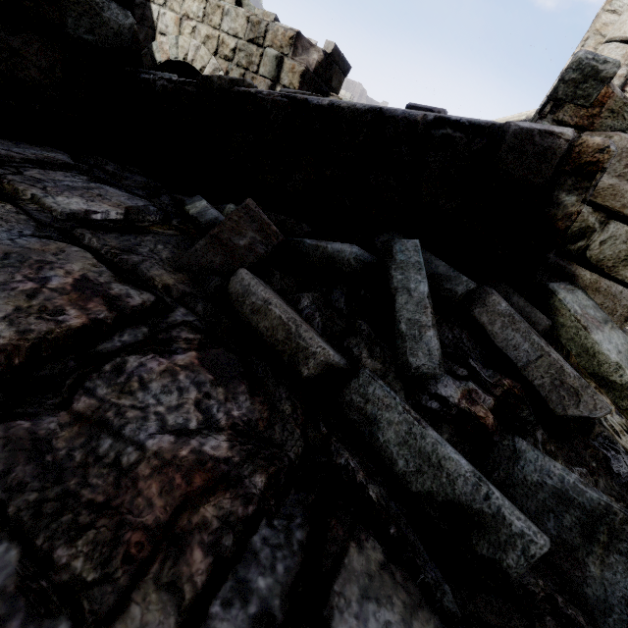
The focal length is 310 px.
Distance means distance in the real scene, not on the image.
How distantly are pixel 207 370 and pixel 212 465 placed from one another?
0.41m

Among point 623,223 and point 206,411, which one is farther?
point 623,223

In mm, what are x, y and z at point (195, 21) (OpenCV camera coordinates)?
(-2745, -6799, 7289)

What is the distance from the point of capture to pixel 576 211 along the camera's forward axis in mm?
1465

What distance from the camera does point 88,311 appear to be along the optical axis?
49.9 inches

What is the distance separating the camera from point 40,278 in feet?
4.34

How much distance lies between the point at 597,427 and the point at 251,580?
1.58 metres

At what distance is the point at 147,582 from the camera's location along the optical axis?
2.15 feet

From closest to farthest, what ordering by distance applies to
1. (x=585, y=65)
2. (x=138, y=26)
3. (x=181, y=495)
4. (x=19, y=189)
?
(x=181, y=495)
(x=19, y=189)
(x=585, y=65)
(x=138, y=26)

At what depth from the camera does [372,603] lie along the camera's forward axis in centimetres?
78

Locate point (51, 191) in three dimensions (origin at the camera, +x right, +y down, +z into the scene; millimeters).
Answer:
(-1724, -802, 2062)

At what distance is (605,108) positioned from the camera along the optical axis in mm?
2121

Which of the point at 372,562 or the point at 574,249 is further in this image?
the point at 574,249

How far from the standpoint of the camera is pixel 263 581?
0.74 metres

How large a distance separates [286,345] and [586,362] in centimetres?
165

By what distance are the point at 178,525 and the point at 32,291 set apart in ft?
3.58

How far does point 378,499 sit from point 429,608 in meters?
0.27

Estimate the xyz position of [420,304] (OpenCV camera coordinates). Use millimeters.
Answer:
(480, -42, 1417)

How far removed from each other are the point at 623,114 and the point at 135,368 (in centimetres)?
325

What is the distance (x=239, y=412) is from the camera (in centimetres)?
113

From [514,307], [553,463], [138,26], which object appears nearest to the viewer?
[553,463]

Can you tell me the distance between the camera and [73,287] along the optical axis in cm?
135

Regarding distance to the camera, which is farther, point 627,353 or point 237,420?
point 627,353
